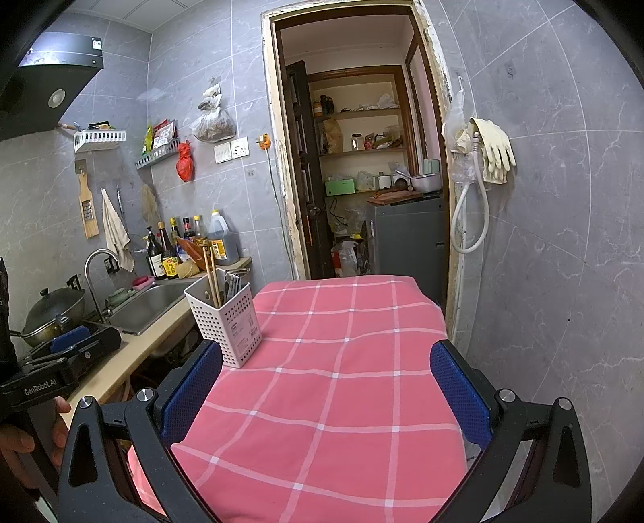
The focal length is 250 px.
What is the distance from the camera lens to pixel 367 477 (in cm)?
20.7

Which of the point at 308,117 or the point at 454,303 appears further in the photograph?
the point at 308,117

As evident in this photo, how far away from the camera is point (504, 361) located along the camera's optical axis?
71.7 centimetres

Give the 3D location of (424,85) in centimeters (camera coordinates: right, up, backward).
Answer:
(72.7, 134.7, -130.1)

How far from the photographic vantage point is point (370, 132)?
6.640 feet

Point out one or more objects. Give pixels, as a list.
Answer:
- wok [52,310]

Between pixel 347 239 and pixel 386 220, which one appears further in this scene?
pixel 347 239

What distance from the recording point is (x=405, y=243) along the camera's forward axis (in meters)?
1.359

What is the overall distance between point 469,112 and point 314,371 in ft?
3.445

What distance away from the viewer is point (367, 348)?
1.426 feet

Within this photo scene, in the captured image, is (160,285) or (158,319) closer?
(158,319)

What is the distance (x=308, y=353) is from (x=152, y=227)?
102.1 cm

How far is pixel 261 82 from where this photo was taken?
0.818 metres

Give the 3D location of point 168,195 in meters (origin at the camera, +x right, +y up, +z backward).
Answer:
(-0.817, 0.402, -1.078)

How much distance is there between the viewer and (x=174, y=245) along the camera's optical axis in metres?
1.014

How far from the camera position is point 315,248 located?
1.884 metres

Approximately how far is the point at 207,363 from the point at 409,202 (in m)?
1.372

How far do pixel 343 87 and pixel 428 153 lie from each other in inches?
41.50
